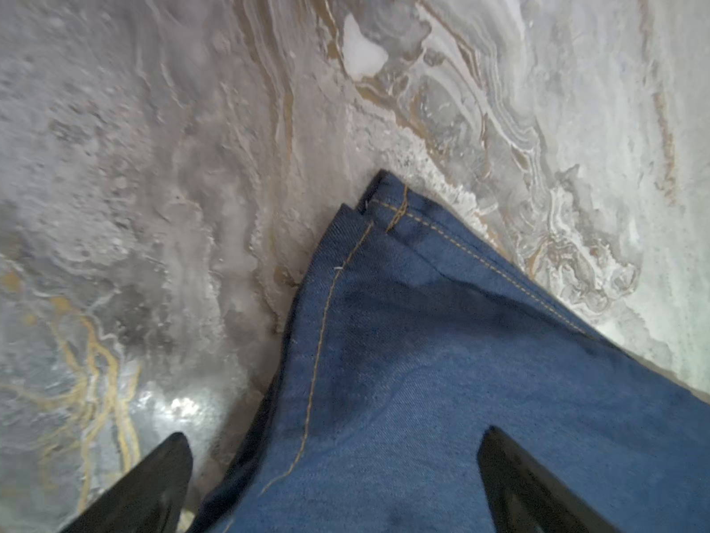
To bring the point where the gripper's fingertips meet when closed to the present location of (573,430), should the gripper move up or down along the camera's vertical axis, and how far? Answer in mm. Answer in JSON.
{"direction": "down", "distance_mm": 47}

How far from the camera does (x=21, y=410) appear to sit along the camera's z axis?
9.6 centimetres

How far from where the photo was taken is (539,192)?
6.70 inches

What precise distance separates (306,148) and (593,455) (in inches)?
10.47

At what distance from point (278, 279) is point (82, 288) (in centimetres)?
6.8

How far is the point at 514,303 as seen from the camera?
17.4cm

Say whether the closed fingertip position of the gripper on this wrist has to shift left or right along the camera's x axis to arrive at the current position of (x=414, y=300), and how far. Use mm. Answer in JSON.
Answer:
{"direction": "right", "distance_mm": 35}

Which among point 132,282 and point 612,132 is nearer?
point 132,282

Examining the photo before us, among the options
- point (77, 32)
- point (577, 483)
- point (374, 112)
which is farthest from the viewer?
point (577, 483)

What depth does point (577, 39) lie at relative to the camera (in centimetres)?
16.4

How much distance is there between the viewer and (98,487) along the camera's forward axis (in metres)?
0.109

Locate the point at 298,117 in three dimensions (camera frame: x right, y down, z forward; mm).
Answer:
(-23, -55, 118)

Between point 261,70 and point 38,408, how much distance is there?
0.462 ft

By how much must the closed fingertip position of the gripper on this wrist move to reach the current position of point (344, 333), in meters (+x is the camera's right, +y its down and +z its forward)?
(0.003, -0.026, 0.036)

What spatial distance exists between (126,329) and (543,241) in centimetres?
20.7

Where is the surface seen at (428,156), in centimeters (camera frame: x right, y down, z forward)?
(3.3, -4.7, 14.2)

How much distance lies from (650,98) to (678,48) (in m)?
0.031

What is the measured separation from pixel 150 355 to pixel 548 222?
8.10 inches

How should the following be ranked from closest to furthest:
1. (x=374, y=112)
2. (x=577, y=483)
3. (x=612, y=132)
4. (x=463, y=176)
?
(x=374, y=112) < (x=463, y=176) < (x=612, y=132) < (x=577, y=483)

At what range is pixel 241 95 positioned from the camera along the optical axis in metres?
0.109

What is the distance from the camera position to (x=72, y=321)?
0.098 metres

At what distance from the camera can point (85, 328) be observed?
100 mm

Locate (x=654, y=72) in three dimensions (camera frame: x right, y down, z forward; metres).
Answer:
(0.171, -0.104, 0.188)

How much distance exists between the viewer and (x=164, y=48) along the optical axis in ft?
0.322

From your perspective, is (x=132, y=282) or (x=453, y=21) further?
(x=453, y=21)

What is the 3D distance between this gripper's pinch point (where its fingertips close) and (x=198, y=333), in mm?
66

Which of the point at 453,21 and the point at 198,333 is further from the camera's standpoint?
the point at 453,21
